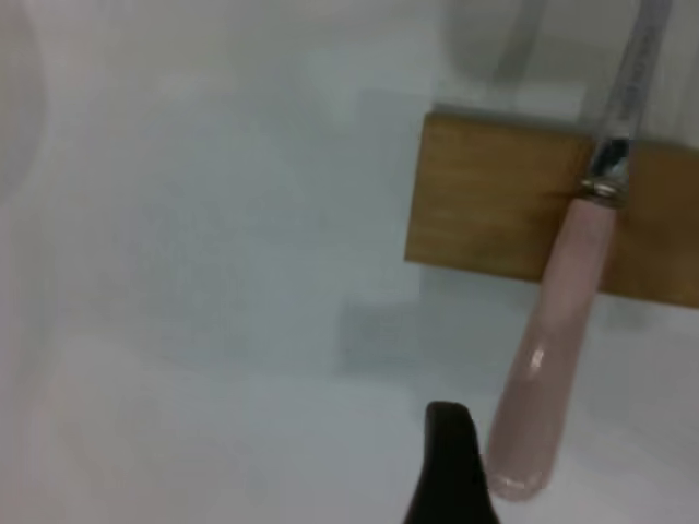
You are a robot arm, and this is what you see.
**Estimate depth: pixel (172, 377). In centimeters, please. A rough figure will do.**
Approximately 20 cm.

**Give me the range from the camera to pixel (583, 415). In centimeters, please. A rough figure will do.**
Approximately 18 cm.

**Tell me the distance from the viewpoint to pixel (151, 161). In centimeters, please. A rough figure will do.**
Approximately 18 cm.

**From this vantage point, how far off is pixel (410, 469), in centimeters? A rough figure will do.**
Approximately 19 cm.

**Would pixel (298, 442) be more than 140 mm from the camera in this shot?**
Yes.

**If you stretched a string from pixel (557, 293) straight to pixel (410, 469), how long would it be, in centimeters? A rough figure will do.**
Approximately 8 cm.

